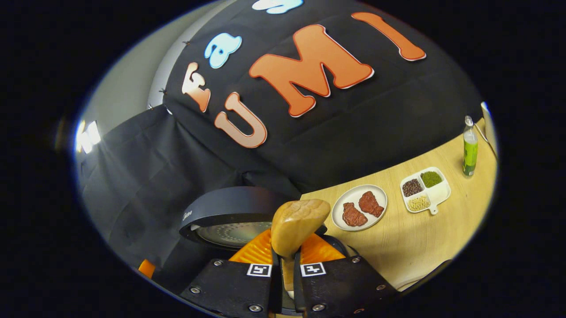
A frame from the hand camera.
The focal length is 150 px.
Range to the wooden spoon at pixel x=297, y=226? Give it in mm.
~79 mm.
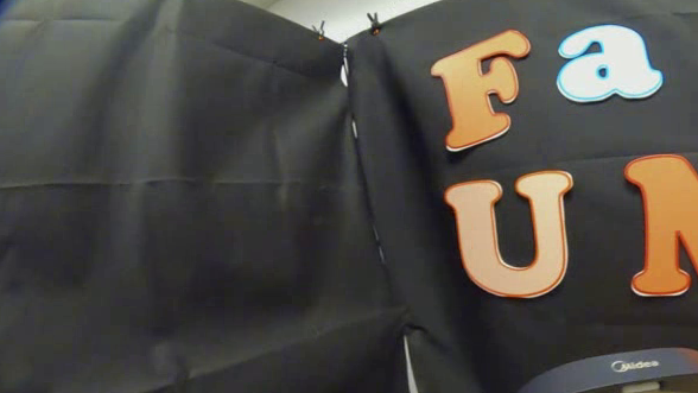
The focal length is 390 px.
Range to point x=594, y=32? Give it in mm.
~684 mm.
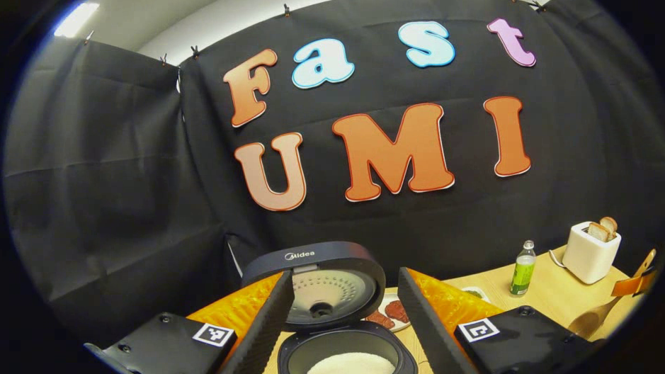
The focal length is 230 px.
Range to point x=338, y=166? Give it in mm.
~759 mm.
